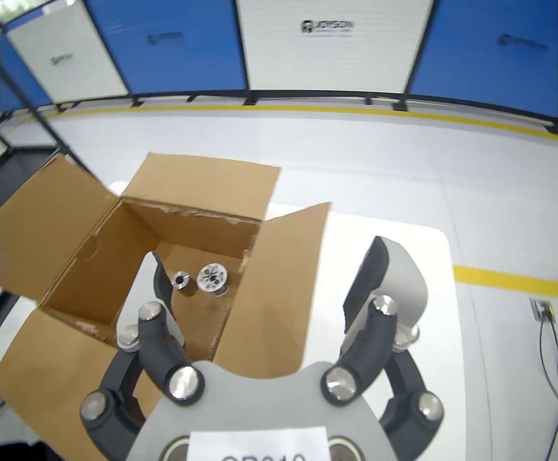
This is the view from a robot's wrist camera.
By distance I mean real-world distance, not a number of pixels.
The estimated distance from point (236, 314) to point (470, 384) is 112.3 centimetres.
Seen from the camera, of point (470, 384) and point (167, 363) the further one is point (470, 384).
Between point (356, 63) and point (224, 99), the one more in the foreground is point (356, 63).
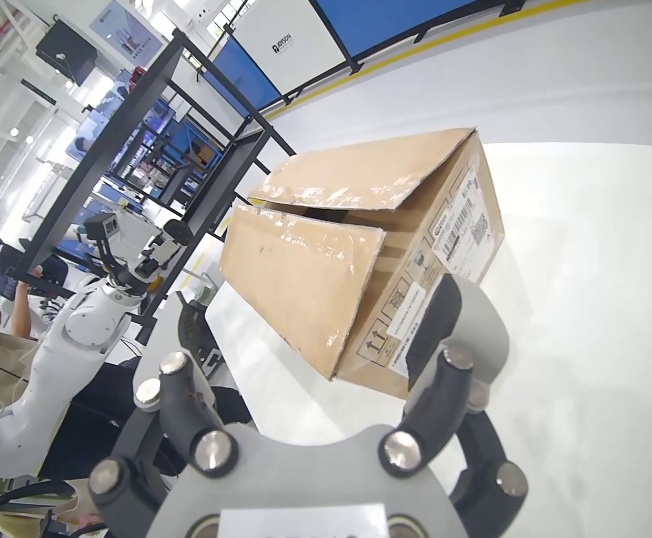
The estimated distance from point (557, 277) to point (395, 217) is 19.3 centimetres.
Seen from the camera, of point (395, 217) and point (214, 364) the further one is point (214, 364).
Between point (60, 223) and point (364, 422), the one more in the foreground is point (364, 422).
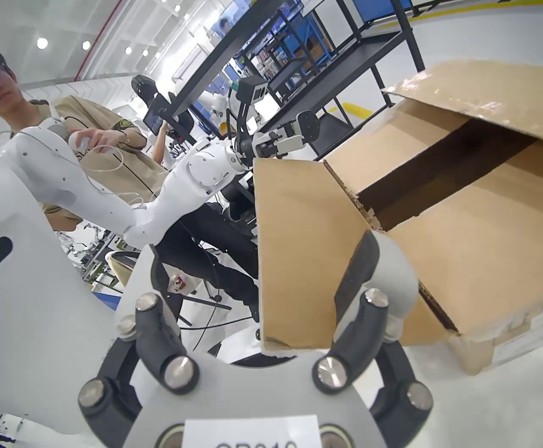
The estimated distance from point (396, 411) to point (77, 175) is 57.7 centimetres.
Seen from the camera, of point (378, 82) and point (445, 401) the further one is point (378, 82).
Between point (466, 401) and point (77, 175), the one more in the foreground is point (466, 401).
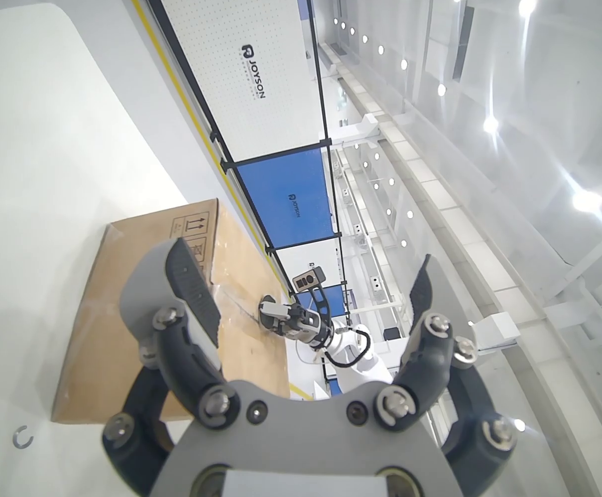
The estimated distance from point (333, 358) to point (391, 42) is 977.0 centimetres.
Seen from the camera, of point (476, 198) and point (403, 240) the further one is point (403, 240).
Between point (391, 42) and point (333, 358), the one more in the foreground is point (333, 358).
